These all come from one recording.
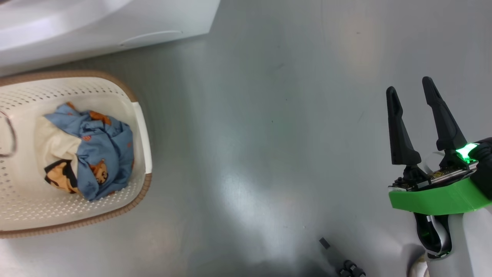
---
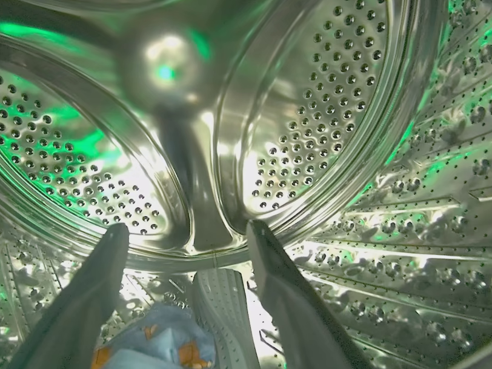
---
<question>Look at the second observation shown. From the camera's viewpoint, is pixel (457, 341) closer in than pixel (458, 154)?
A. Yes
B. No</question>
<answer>A</answer>
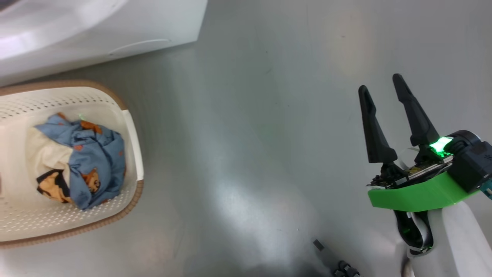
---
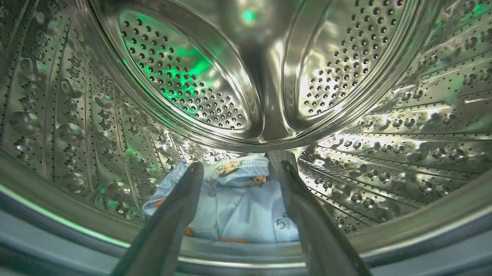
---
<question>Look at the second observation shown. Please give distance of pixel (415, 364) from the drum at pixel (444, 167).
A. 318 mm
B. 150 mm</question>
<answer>B</answer>
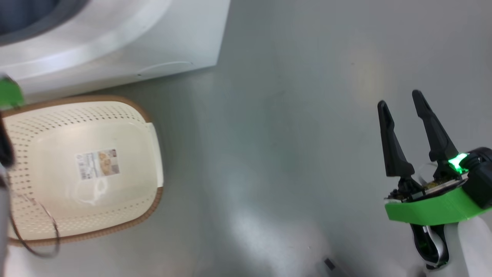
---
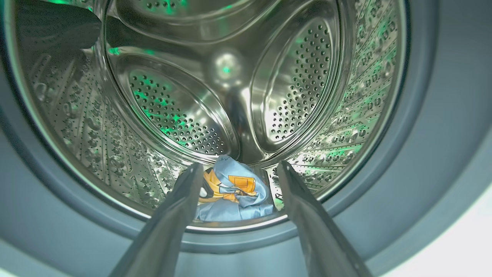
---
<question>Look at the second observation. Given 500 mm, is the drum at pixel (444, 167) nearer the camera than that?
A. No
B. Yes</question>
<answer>B</answer>
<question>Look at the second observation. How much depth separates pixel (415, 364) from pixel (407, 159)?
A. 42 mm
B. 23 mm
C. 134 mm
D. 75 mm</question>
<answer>D</answer>
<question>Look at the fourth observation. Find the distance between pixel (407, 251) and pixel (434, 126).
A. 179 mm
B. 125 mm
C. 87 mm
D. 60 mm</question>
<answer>A</answer>
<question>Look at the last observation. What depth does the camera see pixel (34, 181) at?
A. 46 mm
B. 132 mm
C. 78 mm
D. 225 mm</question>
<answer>B</answer>
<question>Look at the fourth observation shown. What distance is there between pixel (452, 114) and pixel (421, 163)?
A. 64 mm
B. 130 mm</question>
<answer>A</answer>
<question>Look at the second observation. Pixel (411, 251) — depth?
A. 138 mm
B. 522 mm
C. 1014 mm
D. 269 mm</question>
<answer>D</answer>
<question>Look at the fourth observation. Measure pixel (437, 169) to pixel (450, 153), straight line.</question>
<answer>22 mm</answer>
